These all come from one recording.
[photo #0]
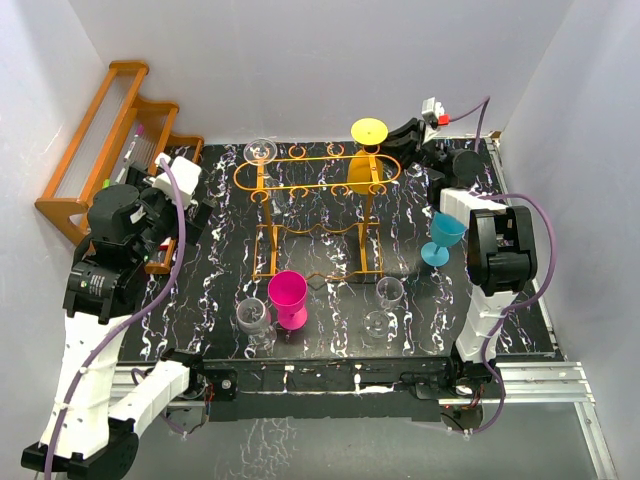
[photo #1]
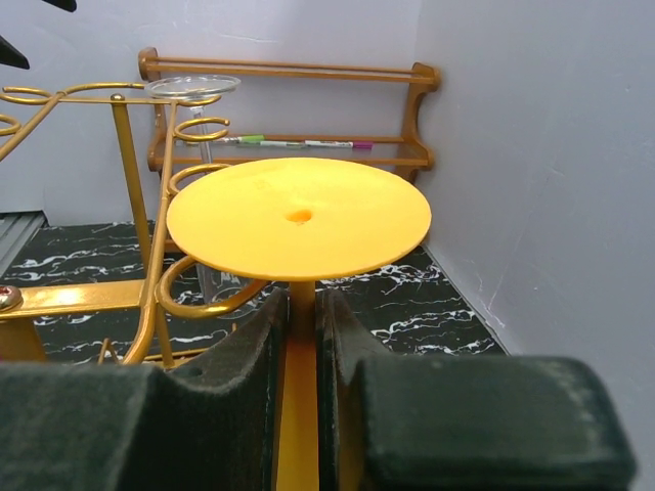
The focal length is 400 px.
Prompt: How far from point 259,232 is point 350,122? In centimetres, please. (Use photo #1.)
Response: 75.7

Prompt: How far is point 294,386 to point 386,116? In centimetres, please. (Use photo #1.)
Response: 78.2

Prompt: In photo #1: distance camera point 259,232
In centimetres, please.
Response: 10.7

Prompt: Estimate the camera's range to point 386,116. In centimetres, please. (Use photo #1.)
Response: 82.6

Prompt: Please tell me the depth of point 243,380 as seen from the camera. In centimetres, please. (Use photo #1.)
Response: 6.1

